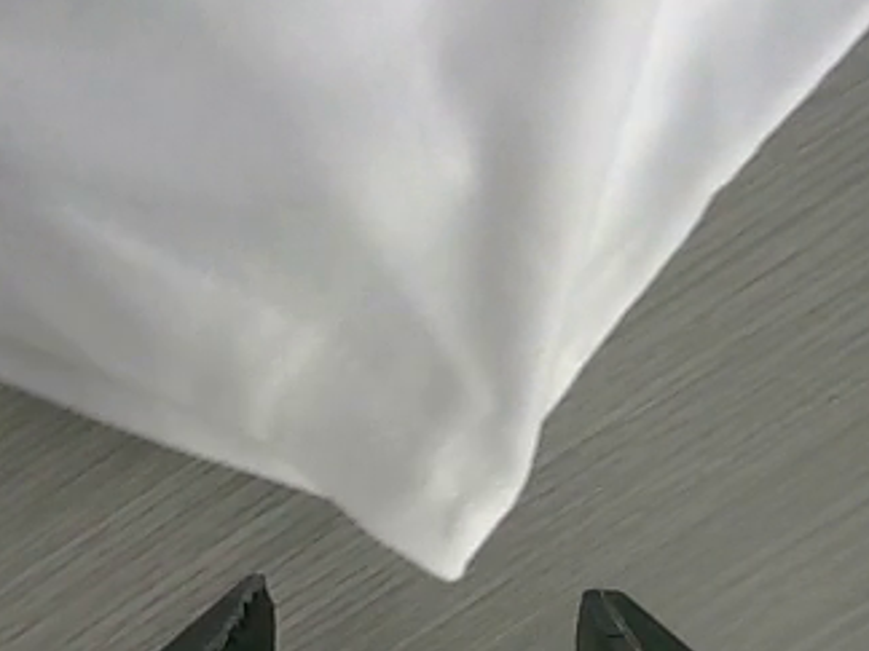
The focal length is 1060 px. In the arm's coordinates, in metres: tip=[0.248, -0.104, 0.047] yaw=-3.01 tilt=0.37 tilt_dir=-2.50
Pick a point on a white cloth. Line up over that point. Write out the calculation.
White cloth: at (277, 143)
Where the gripper would land: (371, 461)
Gap right in the picture ~ -0.010 m
Gap up in the picture ~ 0.055 m
Picture right, in the arm's axes = (cos(yaw), sin(yaw)) = (cos(-3.01), sin(-3.01)) = (-0.991, -0.131)
Picture up, in the arm's axes = (-sin(yaw), cos(yaw)) = (0.131, -0.991)
Move = gap right * picture right + gap up * picture up = -0.010 * (-0.991, -0.131) + 0.055 * (0.131, -0.991) = (0.017, -0.053) m
Target = tip + move = (0.248, -0.104) + (0.017, -0.053) = (0.265, -0.157) m
Distance to move = sqrt(0.017**2 + (-0.053)**2) = 0.056 m
Lined up before the move (within 0.02 m)? 0.056 >= 0.02, so no
